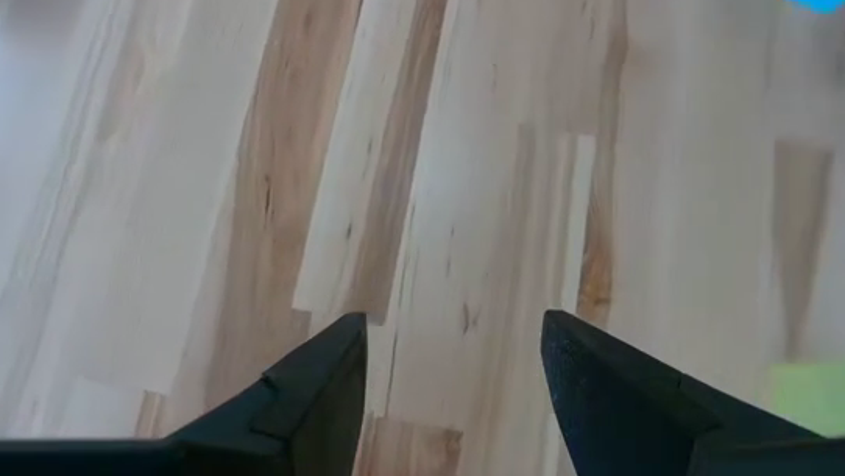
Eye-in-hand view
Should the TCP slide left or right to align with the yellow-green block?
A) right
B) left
A
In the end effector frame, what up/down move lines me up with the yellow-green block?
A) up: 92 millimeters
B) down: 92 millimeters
B
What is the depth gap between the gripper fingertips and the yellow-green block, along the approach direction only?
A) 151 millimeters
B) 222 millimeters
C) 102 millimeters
C
